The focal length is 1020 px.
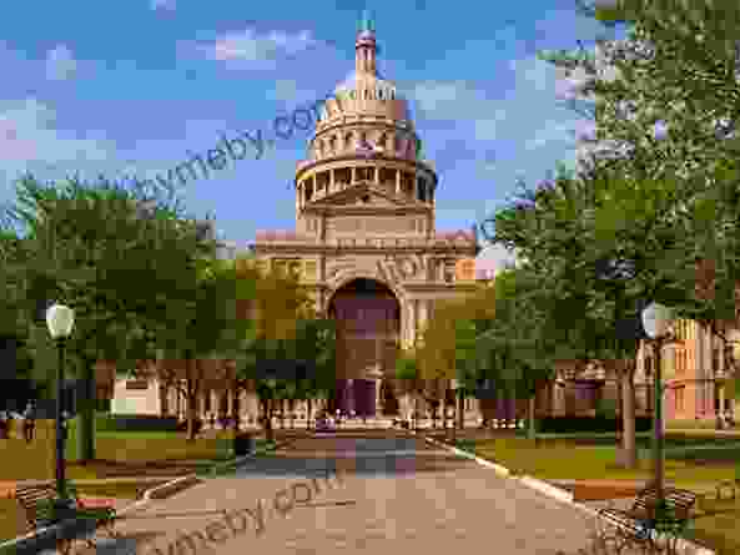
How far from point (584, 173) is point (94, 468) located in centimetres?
1730

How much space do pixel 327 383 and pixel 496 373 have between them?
69.3ft

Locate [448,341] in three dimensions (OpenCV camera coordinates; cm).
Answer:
(527, 427, 6839)

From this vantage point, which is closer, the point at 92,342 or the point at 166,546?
the point at 166,546

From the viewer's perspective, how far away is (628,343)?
3262 centimetres

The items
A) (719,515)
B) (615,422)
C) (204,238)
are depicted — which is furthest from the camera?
(615,422)

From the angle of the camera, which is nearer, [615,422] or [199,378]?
[199,378]

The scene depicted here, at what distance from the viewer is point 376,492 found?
23348 mm

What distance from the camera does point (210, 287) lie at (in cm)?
3496

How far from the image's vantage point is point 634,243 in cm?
2861

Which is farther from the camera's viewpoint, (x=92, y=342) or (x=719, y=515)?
(x=92, y=342)

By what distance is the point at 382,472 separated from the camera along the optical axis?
99.3ft

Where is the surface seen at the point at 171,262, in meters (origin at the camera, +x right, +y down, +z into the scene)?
(-6.17, -0.47, 31.59)

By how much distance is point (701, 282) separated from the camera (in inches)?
714

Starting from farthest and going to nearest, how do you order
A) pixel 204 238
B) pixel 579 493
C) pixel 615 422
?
pixel 615 422, pixel 204 238, pixel 579 493

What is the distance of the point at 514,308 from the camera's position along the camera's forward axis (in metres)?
35.8

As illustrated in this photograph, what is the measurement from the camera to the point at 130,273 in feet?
101

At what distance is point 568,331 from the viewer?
1329 inches

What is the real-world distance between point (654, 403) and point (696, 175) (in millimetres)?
3984

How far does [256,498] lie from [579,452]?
20877mm

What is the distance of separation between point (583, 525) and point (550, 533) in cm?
126

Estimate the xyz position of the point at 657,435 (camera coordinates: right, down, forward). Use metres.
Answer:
(4.92, 2.72, 17.52)

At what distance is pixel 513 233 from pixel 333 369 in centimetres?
4562
